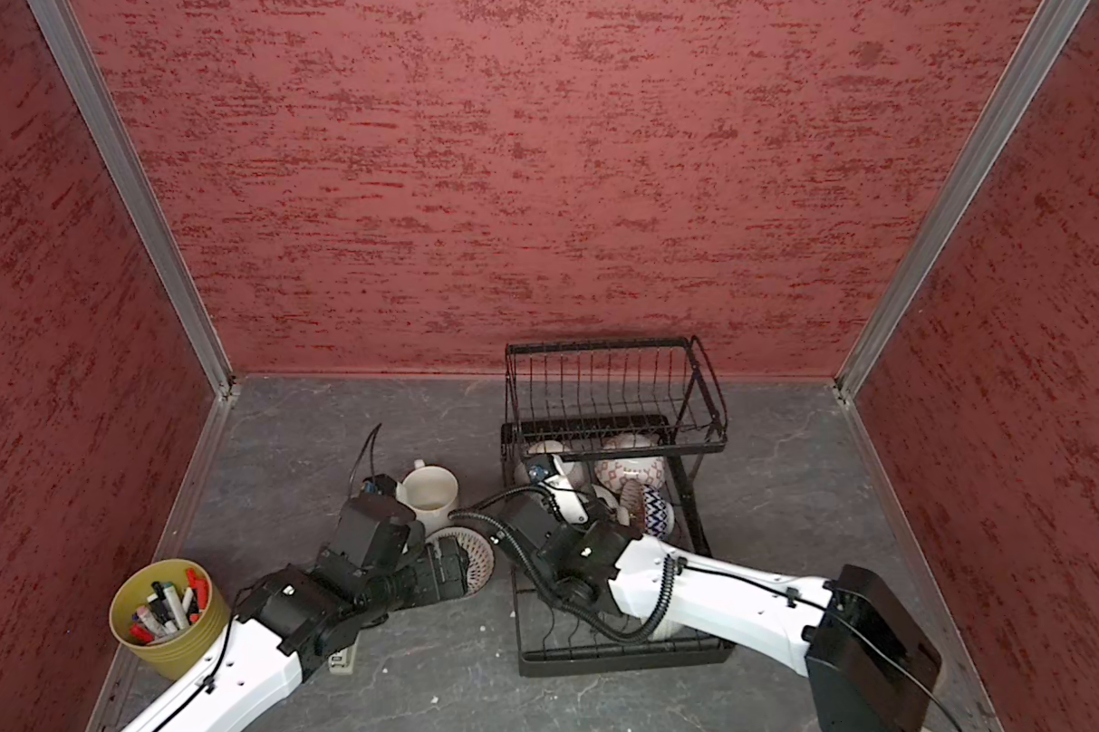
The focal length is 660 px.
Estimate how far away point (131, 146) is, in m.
0.93
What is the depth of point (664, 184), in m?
0.96
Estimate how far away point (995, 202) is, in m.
0.92
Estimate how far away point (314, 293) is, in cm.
112.8
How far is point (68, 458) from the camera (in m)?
0.84
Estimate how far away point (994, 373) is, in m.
0.91
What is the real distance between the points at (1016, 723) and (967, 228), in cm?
69.7
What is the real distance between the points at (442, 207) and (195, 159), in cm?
35.9
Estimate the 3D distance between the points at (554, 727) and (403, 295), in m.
0.72
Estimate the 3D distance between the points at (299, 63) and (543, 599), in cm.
73.5
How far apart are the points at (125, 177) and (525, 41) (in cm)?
59.6
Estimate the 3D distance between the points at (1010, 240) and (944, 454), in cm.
31.7
